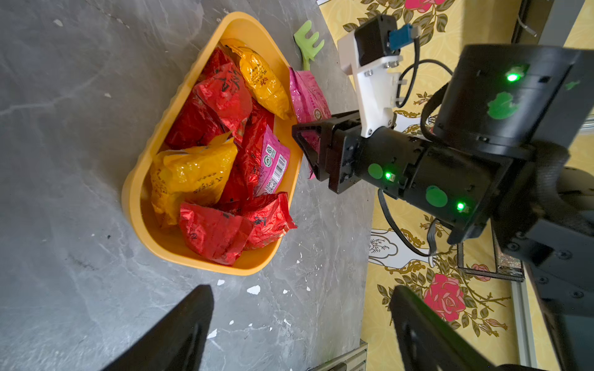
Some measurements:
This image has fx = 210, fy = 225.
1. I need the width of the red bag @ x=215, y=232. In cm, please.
~5.2 centimetres
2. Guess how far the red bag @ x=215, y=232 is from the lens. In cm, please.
~16.3 centimetres
